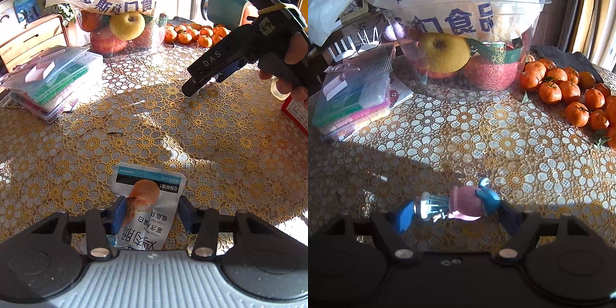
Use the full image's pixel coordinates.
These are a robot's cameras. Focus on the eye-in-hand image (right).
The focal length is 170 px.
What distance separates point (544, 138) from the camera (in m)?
0.21

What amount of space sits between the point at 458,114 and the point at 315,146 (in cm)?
25.7

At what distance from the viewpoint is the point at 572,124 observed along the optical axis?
0.21 meters

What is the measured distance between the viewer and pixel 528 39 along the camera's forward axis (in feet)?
0.62

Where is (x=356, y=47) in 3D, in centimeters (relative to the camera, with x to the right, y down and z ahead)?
(-97.3, -100.7, 120.7)

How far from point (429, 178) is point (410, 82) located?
0.19 metres

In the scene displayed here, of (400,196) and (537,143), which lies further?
(537,143)

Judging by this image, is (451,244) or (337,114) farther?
(337,114)

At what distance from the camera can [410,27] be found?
157 millimetres

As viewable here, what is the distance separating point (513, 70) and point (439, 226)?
22.0 cm

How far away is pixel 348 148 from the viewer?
221mm

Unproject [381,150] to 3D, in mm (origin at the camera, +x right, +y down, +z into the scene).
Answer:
(-105, -6, 214)

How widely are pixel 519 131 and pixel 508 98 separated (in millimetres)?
62

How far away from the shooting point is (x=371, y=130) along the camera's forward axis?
0.23 m

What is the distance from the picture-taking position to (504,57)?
0.653 feet

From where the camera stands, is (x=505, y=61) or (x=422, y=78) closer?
(x=505, y=61)

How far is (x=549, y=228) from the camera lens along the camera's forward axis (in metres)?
0.07
